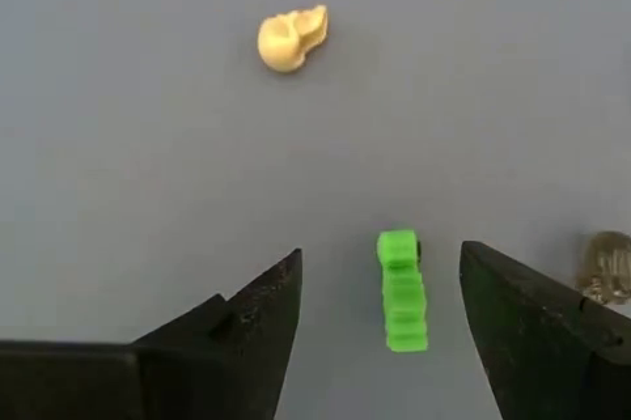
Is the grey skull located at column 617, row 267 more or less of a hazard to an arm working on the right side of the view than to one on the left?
more
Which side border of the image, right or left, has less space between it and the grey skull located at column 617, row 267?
right
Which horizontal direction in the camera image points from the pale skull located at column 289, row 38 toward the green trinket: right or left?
right
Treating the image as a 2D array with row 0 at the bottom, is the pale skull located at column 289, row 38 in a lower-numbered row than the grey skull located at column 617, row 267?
no
